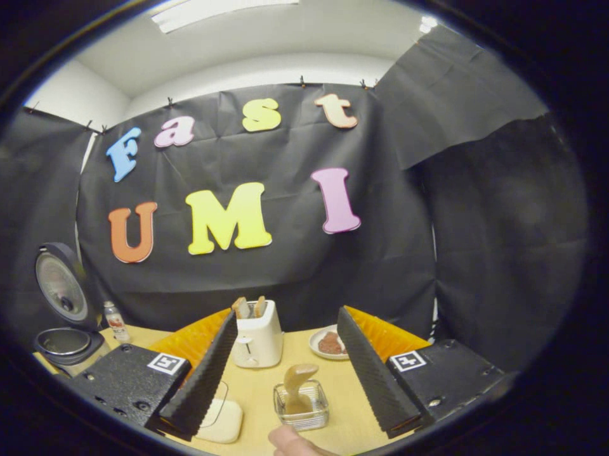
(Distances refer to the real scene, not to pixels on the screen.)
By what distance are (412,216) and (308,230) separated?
49.0 centimetres

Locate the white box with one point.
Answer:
(219,419)

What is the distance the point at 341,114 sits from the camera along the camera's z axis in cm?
95.0

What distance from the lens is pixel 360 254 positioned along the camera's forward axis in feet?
2.76

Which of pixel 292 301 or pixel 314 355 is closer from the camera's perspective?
pixel 314 355

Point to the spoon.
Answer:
[298,382]

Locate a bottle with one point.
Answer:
(114, 322)

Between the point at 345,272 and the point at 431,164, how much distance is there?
69.2 centimetres

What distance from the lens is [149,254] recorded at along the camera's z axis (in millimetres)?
702

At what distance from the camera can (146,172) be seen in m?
0.76

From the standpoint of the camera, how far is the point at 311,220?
32.60 inches

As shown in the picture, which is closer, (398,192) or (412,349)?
(412,349)

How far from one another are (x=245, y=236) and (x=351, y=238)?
43.7 cm

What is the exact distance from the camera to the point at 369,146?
0.90m

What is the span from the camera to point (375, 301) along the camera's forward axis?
0.82 meters

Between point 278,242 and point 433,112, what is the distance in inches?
37.70

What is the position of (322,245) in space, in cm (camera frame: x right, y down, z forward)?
(7.3, 7.9, 81.7)

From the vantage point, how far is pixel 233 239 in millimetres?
796

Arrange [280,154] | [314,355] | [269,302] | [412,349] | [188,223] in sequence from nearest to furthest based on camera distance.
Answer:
[412,349], [314,355], [269,302], [188,223], [280,154]

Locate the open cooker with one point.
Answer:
(64, 342)

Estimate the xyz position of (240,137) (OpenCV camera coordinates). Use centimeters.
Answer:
(-30.5, -51.2, 87.8)
